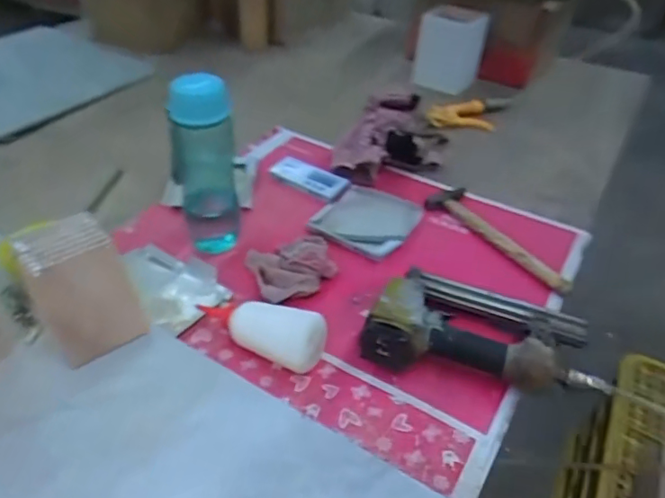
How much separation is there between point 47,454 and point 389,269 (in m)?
0.451

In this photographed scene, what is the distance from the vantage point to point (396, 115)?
1023 mm

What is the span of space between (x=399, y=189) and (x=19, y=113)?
2.536ft

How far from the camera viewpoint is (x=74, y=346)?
54.9 cm

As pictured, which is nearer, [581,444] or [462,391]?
[462,391]

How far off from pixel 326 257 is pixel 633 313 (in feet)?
5.125

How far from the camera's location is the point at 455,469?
51.9cm

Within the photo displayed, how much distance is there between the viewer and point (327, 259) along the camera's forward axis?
719 millimetres

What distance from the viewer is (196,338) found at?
62.6 cm

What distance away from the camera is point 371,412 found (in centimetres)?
55.7

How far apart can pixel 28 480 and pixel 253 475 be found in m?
0.198

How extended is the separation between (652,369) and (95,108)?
3.958 feet

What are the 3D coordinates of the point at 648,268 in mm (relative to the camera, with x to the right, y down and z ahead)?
(1055, 65, 1893)

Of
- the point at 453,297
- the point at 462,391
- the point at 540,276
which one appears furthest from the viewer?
the point at 540,276

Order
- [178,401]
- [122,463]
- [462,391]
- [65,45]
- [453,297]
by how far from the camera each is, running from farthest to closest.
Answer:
[65,45] > [453,297] > [462,391] > [178,401] > [122,463]

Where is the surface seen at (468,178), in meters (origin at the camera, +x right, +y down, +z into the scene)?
(0.270, -0.141, 1.101)

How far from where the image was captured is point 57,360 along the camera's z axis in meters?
0.552

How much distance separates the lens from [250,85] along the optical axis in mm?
1128

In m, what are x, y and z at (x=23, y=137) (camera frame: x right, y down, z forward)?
(-0.538, -0.195, 0.912)

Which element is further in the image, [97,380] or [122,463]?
[97,380]

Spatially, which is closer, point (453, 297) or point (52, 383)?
point (52, 383)

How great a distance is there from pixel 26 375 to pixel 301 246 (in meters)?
0.351

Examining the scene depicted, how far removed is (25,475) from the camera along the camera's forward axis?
0.464 meters
